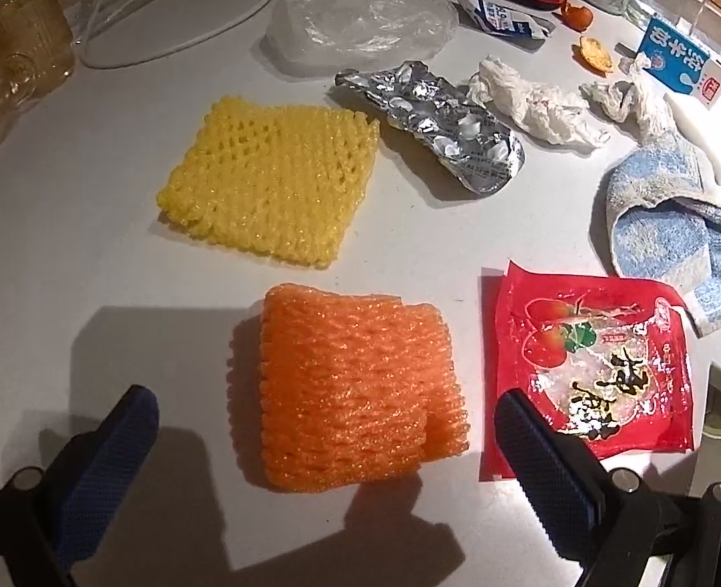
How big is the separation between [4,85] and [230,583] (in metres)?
0.383

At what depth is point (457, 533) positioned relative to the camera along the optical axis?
13.3 cm

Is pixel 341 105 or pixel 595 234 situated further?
pixel 341 105

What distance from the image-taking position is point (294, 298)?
5.29 inches

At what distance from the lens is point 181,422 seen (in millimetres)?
146

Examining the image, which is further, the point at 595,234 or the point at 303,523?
the point at 595,234

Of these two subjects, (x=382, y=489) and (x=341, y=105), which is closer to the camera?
(x=382, y=489)

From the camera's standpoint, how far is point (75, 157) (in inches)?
8.29

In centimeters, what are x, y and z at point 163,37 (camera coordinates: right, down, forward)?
(-17.0, -22.7, 28.3)

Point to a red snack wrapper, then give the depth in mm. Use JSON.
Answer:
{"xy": [591, 362], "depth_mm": 162}

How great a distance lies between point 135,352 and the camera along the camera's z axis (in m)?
0.157

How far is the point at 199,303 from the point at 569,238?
0.187m

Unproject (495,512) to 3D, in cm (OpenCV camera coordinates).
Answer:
(5.4, 8.4, 13.7)

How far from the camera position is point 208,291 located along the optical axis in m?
0.173

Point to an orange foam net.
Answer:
(355, 389)

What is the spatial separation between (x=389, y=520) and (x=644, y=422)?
0.398 feet

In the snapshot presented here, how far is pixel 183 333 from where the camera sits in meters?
0.162

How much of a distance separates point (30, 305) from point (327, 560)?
0.607 feet

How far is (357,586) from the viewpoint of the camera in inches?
4.79
